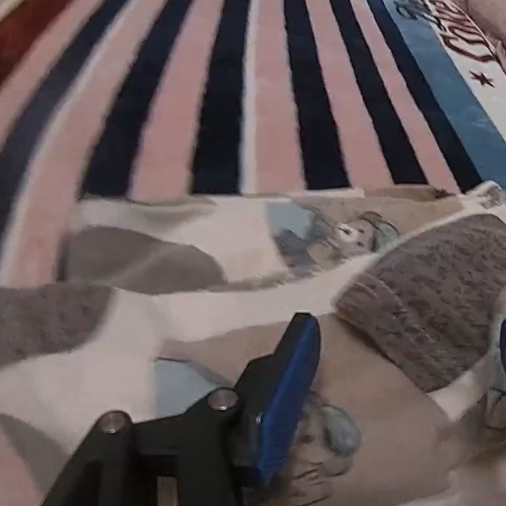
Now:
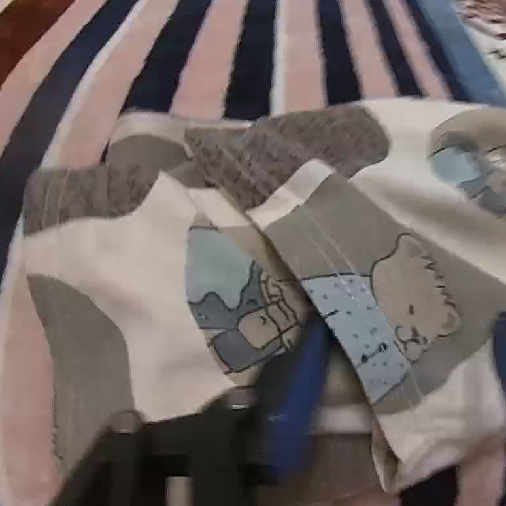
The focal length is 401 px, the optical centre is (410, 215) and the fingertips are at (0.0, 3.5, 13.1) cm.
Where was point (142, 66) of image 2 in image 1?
[101, 127]
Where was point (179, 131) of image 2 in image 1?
[140, 218]
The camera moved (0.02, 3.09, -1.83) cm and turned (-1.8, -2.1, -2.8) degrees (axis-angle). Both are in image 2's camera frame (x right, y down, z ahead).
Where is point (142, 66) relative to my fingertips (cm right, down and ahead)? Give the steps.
Same point in image 1: (101, 127)
Lens distortion: too large to triangulate
Estimated depth ≈ 21.1 cm
Right of the camera ≈ -18.0 cm
Down from the camera ≈ -10.0 cm
Offset = (right, down, depth) - fingertips = (-18.0, -10.0, 21.1) - (0.0, 3.5, 13.1) = (-18.0, -13.5, 8.0) cm
Would the fingertips close on that exact spot? no
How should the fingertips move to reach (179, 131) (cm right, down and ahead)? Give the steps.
Same point in image 1: (140, 218)
Lens distortion: too large to triangulate
Estimated depth ≈ 16.8 cm
Right of the camera ≈ -11.2 cm
Down from the camera ≈ -4.1 cm
Offset = (right, down, depth) - fingertips = (-11.2, -4.1, 16.8) - (0.0, 3.5, 13.1) = (-11.2, -7.6, 3.7) cm
Would the fingertips close on that exact spot? no
